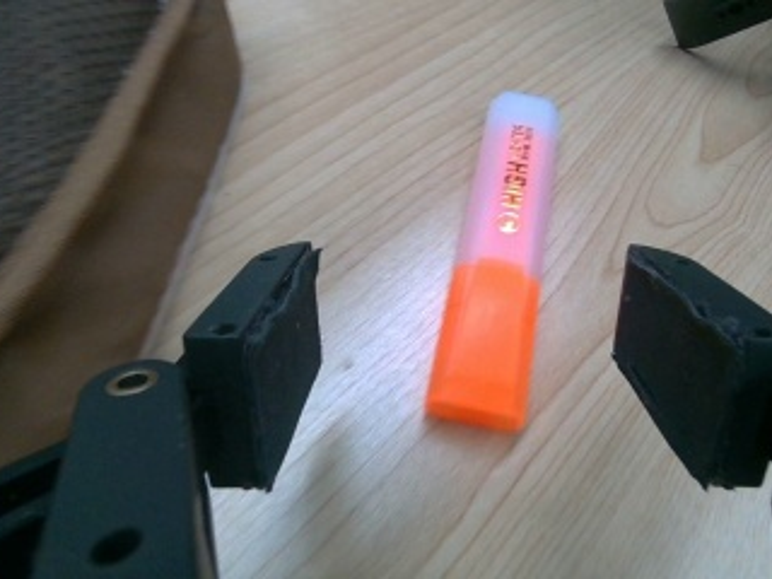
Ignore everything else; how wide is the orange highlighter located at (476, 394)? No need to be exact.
2 cm

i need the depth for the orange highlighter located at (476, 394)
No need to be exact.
12 cm

